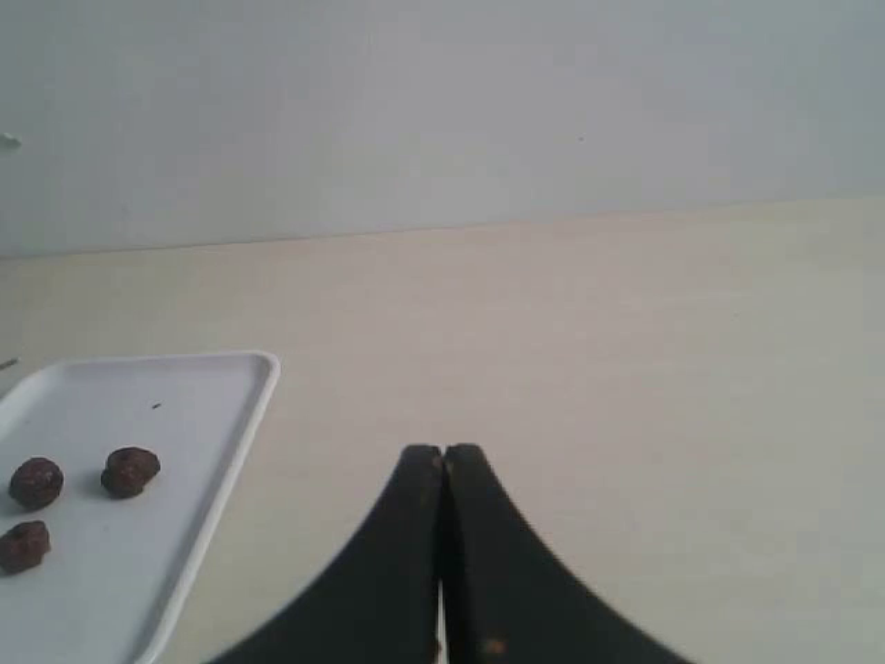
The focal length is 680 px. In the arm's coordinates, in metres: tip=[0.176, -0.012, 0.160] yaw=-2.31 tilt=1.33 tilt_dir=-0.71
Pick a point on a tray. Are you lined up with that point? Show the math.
Tray: at (103, 601)
Spot straight below the gripper: below the picture
Error right in the picture ≈ -0.186 m
Error up in the picture ≈ 0.116 m
Picture right, in the arm's axes = (cos(yaw), sin(yaw)) = (cos(-2.31), sin(-2.31)) = (-0.674, -0.739)
Picture up, in the arm's axes = (-sin(yaw), cos(yaw)) = (0.739, -0.674)
Move = error right × picture right + error up × picture up = -0.186 × (-0.674, -0.739) + 0.116 × (0.739, -0.674) = (0.211, 0.059) m
Target = tip + move = (0.176, -0.012) + (0.211, 0.059) = (0.387, 0.047) m
Distance to move = √(0.211² + 0.059²) = 0.219 m
Lined up (within 0.02 m)? 0.219 ≥ 0.02, so no
